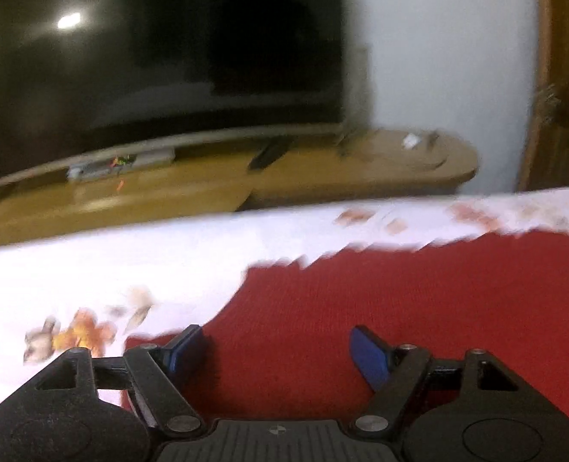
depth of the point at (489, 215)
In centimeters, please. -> 31.6
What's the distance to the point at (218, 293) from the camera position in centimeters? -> 21.1
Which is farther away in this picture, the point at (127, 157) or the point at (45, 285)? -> point at (127, 157)
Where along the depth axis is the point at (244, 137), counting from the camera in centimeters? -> 73.0
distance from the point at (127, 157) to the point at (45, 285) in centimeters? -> 52.5
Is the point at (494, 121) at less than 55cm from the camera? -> No
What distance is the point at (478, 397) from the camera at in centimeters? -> 6.1
